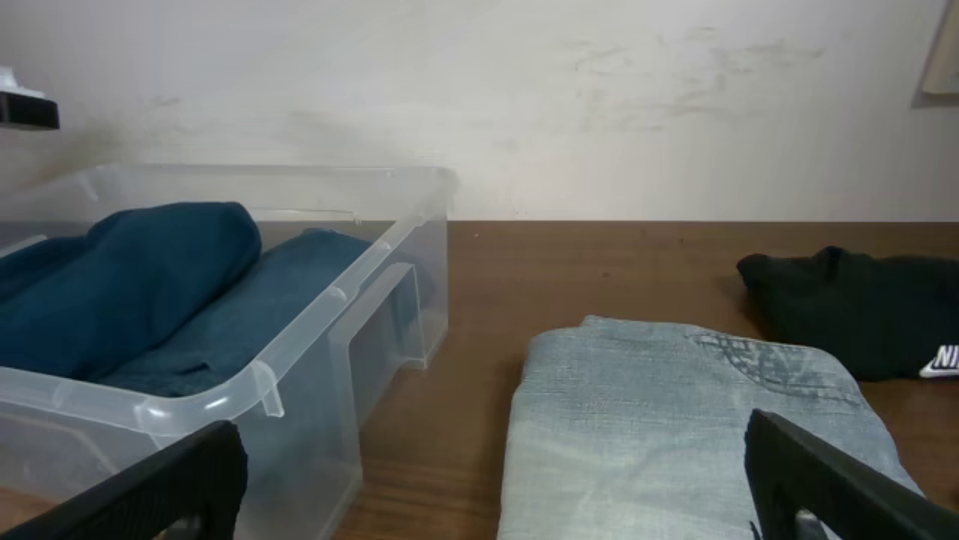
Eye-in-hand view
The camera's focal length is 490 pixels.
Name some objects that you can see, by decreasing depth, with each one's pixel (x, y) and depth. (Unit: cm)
black cloth: [884, 318], 35.2 cm
dark teal cloth: [93, 303], 33.7 cm
dark teal cloth: [224, 338], 33.1 cm
light blue denim jeans: [619, 429], 26.2 cm
clear plastic bin: [298, 408], 22.2 cm

